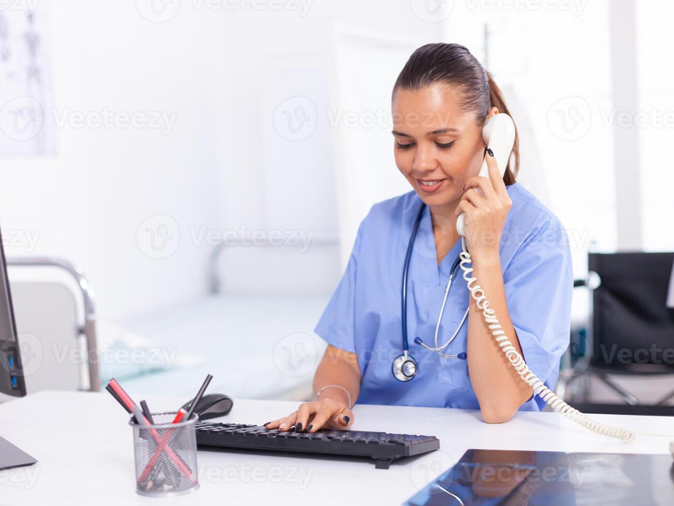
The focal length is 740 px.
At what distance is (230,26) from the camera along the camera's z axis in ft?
15.4

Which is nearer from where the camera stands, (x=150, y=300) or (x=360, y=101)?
(x=360, y=101)

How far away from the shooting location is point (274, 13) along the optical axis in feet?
15.0

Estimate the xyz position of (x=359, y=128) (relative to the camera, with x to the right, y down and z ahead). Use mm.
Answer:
(82, -459, 2743)

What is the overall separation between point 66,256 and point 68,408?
85.9 inches

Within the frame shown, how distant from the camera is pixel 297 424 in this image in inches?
45.8

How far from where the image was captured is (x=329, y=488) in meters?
0.97

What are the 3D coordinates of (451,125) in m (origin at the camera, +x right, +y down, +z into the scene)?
(0.22, -0.24, 1.41)

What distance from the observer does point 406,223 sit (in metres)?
1.59

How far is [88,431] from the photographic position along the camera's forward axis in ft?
4.26

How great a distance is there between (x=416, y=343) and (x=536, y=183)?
1.27m

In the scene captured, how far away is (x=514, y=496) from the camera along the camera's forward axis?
0.90 meters

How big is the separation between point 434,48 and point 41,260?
1435 millimetres

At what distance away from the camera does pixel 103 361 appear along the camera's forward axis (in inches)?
106

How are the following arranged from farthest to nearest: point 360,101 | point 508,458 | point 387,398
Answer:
point 360,101 > point 387,398 > point 508,458

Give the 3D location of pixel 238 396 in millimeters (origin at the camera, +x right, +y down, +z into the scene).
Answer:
(-360, 523, 2702)

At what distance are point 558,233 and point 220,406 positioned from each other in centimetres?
71

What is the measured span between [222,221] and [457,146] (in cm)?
352

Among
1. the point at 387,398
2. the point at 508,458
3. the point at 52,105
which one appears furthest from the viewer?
the point at 52,105

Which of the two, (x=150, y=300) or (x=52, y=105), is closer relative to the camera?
(x=52, y=105)

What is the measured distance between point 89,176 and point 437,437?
2950 millimetres

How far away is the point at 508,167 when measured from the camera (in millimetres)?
1534

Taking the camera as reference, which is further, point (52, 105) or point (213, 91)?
point (213, 91)
